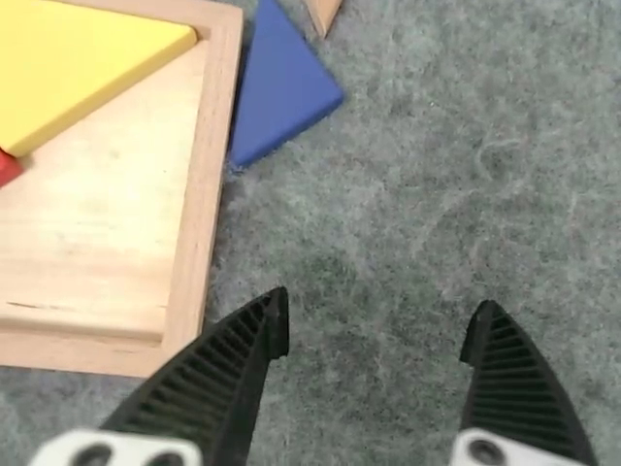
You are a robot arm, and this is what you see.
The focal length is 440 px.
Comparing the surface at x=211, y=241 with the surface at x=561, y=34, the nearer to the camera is the surface at x=211, y=241.
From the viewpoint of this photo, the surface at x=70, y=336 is 0.134 m away.
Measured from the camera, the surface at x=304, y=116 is 0.150 m away.
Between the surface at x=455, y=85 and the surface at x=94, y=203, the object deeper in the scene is the surface at x=455, y=85.
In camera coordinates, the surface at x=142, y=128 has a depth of 0.148 m.
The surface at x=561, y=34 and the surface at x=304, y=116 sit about 0.113 m from each other.
